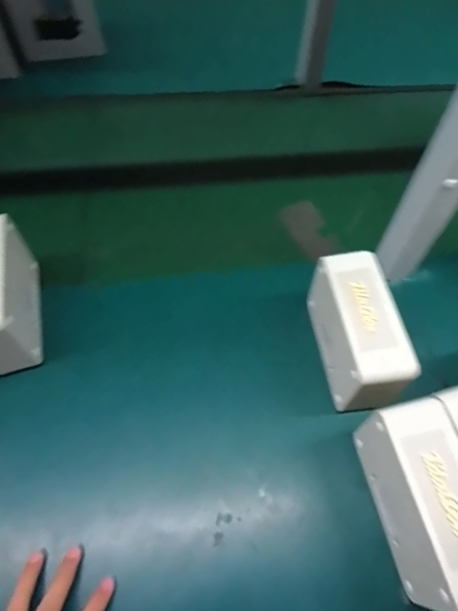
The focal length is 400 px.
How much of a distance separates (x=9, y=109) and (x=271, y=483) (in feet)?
2.490

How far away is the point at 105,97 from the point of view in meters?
0.724

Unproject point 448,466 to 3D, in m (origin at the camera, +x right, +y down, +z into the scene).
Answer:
(0.168, 0.122, 0.305)

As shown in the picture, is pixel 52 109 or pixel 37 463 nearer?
pixel 37 463

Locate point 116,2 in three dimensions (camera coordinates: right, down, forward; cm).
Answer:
(-21.5, -58.1, 74.3)

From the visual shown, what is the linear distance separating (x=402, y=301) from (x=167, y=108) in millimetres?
577

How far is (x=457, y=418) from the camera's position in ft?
1.068

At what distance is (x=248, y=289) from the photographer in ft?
1.714

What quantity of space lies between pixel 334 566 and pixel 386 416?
16.8cm

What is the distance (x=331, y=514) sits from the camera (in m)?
0.411

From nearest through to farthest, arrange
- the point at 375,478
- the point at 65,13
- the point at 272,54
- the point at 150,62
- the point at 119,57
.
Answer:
the point at 375,478, the point at 65,13, the point at 119,57, the point at 150,62, the point at 272,54

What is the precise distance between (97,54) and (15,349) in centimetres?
62.2

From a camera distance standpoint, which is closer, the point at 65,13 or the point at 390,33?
the point at 65,13

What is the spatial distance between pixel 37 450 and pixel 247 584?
0.252 metres

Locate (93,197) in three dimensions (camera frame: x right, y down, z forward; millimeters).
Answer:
(-197, -160, 591)

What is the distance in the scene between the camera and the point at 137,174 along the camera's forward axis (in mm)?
616

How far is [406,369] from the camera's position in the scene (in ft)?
1.151

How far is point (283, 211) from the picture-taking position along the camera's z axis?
0.577m

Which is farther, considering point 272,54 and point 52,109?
point 272,54

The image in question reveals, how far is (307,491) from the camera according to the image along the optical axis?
426mm

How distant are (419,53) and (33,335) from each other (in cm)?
108.6

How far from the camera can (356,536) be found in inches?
15.55

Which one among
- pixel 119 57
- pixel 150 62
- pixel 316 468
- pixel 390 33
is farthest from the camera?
pixel 390 33
